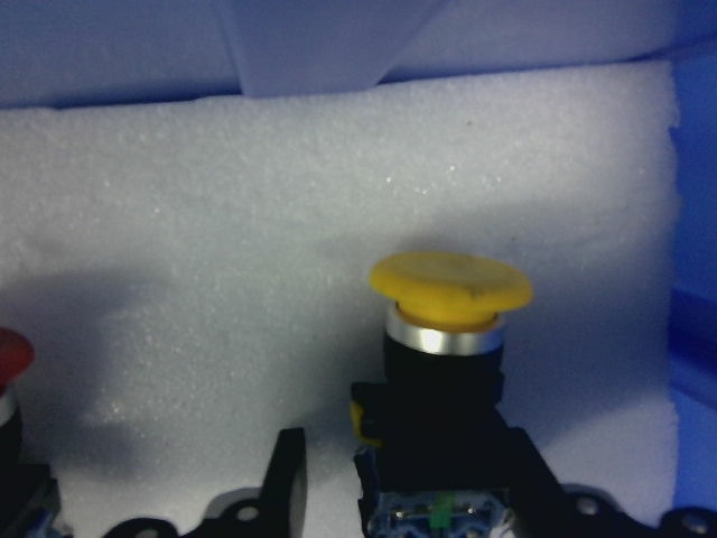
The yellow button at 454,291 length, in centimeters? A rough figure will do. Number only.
4
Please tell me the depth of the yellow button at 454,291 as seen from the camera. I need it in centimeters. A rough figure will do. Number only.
11
